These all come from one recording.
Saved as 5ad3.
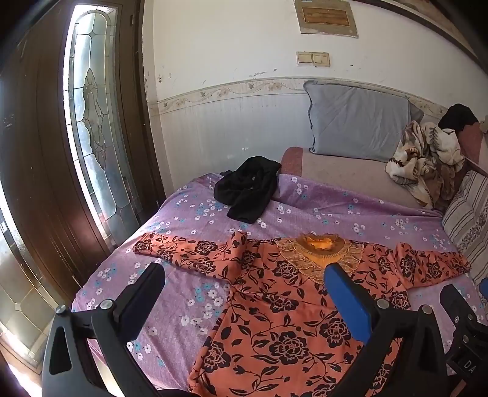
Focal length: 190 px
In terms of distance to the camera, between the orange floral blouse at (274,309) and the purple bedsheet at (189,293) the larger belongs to the purple bedsheet.
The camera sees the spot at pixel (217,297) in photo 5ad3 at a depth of 0.41 meters.
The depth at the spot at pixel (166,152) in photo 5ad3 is 1.21 meters.
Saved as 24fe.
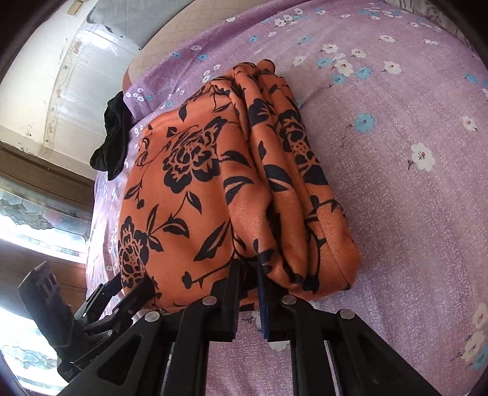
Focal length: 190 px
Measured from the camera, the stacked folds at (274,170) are 0.10 meters away.
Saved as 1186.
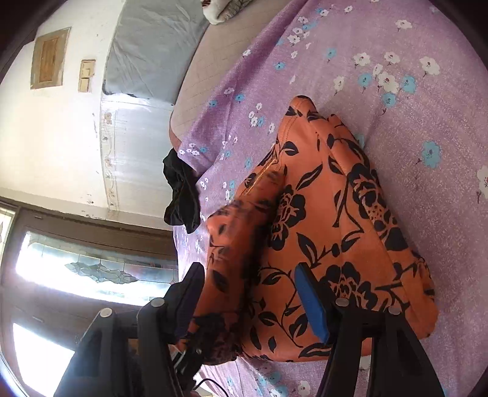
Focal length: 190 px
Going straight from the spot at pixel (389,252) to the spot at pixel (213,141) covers 0.55 meters.
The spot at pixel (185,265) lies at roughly 0.76 meters from the camera.
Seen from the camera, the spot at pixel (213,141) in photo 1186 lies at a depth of 0.54 meters.
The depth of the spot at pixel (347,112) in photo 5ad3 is 0.68 meters.
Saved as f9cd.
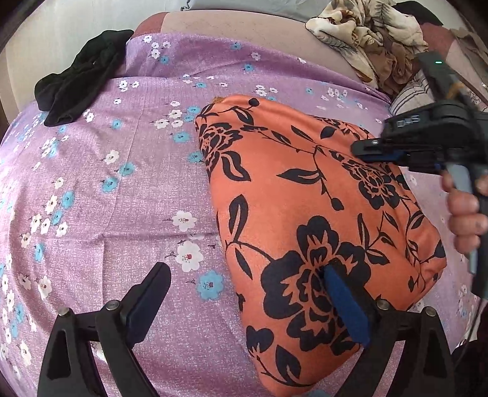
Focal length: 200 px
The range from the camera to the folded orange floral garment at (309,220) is 0.12 meters.
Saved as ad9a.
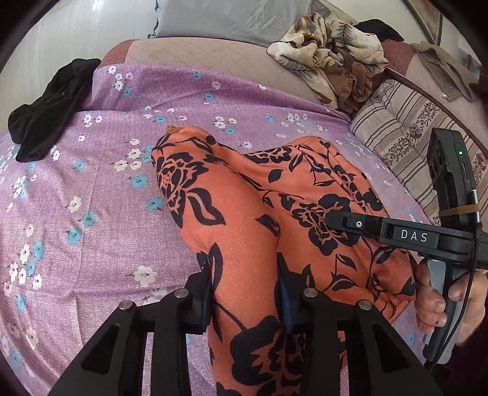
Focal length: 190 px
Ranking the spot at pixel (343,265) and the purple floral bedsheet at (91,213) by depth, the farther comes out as the purple floral bedsheet at (91,213).
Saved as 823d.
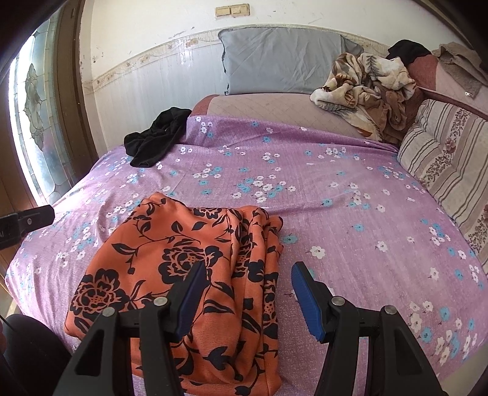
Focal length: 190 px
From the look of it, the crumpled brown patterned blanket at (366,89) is 0.50 meters from the camera.
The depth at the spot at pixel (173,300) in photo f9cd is 0.13 meters.
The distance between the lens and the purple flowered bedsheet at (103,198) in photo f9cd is 0.17 meters.
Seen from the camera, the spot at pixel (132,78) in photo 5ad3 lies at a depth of 0.79 meters.
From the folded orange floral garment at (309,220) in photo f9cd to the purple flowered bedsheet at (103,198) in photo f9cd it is 0.20 meters.
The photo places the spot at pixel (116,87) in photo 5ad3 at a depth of 0.72 meters.
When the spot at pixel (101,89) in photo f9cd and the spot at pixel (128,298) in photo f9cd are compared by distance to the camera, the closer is the spot at pixel (128,298) in photo f9cd.
